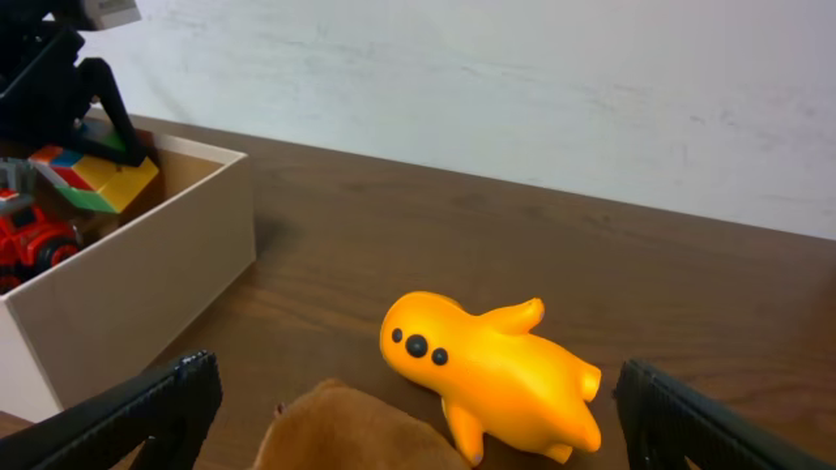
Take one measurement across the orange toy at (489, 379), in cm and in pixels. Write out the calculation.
True size ≈ 11.5 cm
Edge pixels: (409, 379), (600, 379)
Size in pixels = 600 − 409 = 191 px
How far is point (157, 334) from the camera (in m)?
0.281
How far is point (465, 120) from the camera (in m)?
0.578
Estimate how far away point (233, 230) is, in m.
0.340
